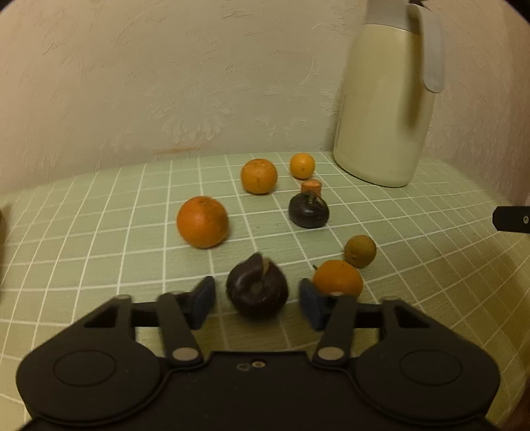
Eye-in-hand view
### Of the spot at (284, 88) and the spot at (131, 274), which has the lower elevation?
spot at (131, 274)

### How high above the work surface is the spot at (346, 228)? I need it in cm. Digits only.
0.0

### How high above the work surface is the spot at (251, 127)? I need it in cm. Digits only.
3.2

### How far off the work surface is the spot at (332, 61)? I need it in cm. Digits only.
14.6

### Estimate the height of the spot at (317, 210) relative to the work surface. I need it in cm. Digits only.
1.7

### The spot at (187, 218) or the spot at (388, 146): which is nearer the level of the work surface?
spot at (187, 218)

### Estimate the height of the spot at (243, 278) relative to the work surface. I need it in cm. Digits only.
2.8

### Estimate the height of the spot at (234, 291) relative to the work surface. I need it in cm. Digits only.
2.3

